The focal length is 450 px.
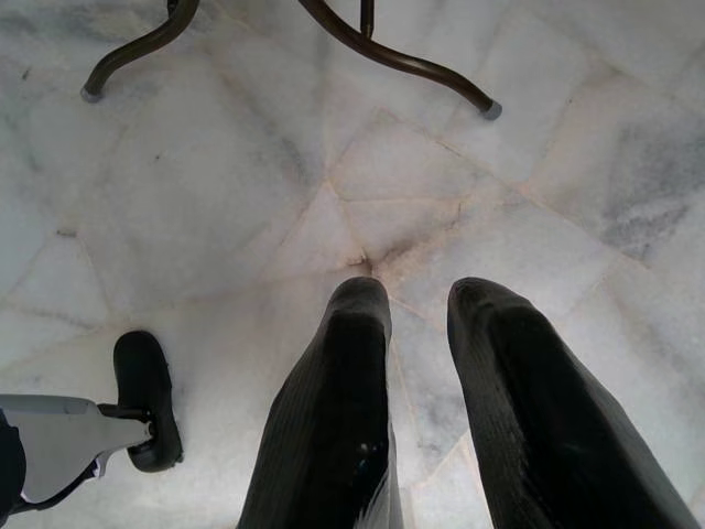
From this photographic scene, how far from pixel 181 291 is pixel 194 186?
161 millimetres

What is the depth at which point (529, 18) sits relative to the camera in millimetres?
716

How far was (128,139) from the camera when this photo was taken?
2.278ft

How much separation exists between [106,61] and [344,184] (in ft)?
1.24

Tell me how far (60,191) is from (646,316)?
90.1 cm

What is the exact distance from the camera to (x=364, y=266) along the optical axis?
656mm

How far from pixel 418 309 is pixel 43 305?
55.8 cm

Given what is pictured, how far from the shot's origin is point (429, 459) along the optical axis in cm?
61.6

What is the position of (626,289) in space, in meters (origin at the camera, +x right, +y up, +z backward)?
(0.397, -0.042, -0.646)

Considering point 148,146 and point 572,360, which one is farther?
point 148,146

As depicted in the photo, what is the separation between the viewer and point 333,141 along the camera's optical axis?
0.69 metres

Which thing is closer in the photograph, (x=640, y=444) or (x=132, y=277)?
(x=640, y=444)

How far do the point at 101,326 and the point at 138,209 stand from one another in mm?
182

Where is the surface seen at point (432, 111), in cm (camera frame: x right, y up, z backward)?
(12.1, 23.1, -68.8)

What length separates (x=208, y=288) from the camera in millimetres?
656

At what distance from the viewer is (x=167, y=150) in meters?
0.69

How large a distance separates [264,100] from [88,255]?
14.12 inches

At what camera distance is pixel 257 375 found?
0.64m

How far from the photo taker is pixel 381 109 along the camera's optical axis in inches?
27.17

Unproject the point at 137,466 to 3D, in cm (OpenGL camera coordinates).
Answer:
(-29.5, -27.9, -59.8)

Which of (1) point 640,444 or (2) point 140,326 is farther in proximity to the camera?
(2) point 140,326
